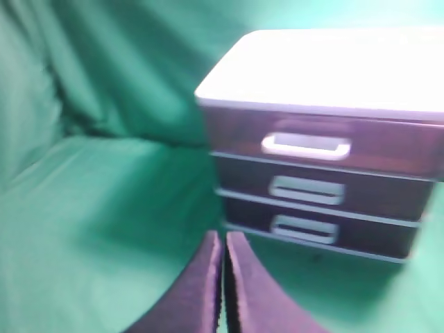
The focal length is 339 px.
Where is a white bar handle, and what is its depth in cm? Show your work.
Pixel: (305, 145)
Opposite edges: (261, 142), (350, 150)
Size in pixels = sqrt((350 - 261)^2 + (150 - 142)^2) = 89 px
Physical size ≈ 11.4 cm
Depth = focal length * physical size / size in pixels = 339 * 11.4 / 89 = 43.4 cm
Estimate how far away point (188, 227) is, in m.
0.688
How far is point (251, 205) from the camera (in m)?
0.590
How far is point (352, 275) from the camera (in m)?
0.547
